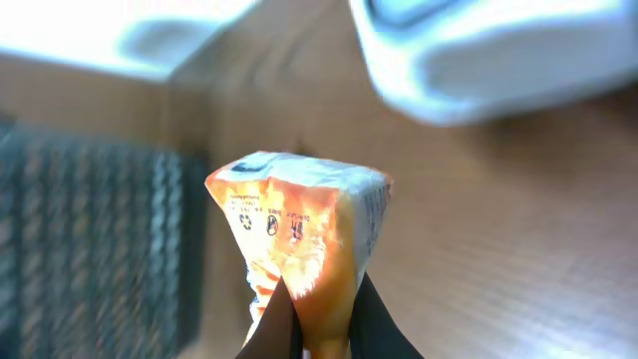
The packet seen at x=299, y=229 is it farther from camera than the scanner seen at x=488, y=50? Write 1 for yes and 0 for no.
0
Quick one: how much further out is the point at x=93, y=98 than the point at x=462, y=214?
54 cm
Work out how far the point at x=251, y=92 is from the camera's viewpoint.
39 cm
